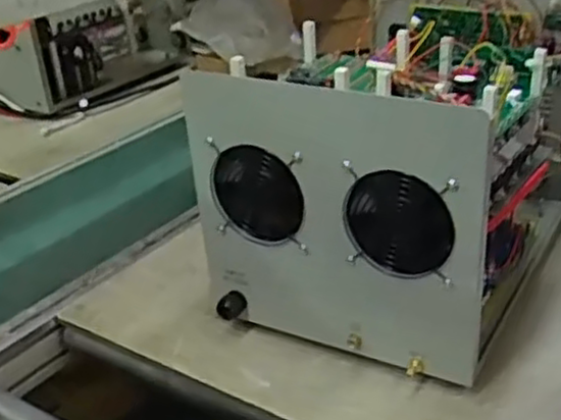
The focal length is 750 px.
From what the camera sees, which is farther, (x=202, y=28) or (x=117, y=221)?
(x=202, y=28)

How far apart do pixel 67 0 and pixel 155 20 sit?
94.6 centimetres

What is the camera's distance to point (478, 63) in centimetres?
87.1

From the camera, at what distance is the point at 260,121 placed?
72.6 cm

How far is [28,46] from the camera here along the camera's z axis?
146.2 centimetres

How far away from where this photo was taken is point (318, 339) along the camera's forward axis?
2.712ft

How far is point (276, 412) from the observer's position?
75.5 centimetres

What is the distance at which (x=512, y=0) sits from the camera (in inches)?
40.18

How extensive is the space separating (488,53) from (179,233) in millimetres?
496

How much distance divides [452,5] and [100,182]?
2.123 feet

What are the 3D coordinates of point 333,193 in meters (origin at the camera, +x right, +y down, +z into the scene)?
(0.051, -0.016, 0.727)

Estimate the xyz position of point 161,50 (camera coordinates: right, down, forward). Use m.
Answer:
(-0.286, -0.386, 1.858)

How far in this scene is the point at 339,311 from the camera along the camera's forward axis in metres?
0.794

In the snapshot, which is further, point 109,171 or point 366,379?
point 109,171

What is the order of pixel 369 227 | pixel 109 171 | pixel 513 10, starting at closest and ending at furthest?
pixel 369 227
pixel 513 10
pixel 109 171

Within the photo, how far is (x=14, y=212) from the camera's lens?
1193 millimetres

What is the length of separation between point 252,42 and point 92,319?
67.7cm

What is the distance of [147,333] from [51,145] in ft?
2.112

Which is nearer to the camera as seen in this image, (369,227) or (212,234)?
(369,227)

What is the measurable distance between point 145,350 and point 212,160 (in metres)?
0.236

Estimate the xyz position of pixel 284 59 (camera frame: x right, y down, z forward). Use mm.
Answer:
(8, -294, 1486)

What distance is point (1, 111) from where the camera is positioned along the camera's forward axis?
1.560m

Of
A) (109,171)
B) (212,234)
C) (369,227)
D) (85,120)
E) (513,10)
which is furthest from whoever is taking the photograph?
(85,120)
